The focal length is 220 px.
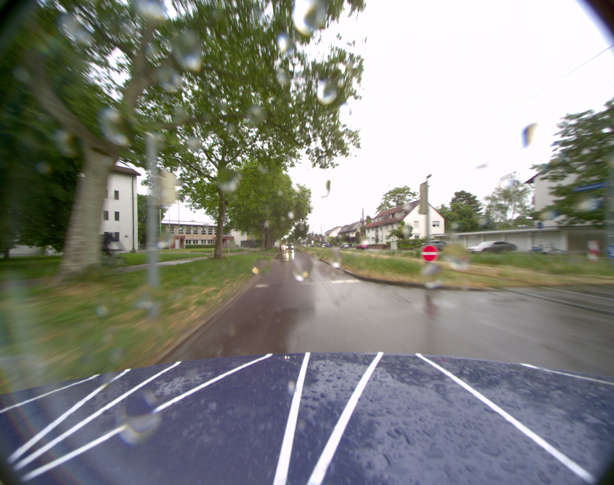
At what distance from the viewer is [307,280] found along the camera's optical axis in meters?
9.76

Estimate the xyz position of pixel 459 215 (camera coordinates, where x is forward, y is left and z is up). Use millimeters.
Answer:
(67767, -47469, 9307)

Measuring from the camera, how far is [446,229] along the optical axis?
185 ft

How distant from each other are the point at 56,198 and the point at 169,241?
57843 mm

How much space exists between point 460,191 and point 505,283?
89.1 meters

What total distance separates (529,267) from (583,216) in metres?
9.58

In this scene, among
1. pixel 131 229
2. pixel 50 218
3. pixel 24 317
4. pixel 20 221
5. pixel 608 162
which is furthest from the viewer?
pixel 131 229

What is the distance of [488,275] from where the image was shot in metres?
9.08

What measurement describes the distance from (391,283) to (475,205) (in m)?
88.3

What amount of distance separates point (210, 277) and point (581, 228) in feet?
100

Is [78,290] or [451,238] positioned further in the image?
[451,238]

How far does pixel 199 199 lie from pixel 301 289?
1899 centimetres

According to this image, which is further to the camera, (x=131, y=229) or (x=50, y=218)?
(x=131, y=229)

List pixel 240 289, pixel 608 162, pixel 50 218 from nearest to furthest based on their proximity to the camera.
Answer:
pixel 240 289, pixel 50 218, pixel 608 162

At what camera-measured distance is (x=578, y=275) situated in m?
8.67

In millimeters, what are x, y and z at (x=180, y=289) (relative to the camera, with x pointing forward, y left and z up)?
(6819, 4035, -1416)

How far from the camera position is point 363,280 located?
8.49m

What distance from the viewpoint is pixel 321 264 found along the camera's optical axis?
16.2 m

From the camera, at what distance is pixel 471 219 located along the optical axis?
6708cm

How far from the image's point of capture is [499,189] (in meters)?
40.2

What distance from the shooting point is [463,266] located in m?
13.0

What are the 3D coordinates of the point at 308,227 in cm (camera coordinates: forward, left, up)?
(4418, 5, 345)

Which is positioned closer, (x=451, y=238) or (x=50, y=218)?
(x=50, y=218)
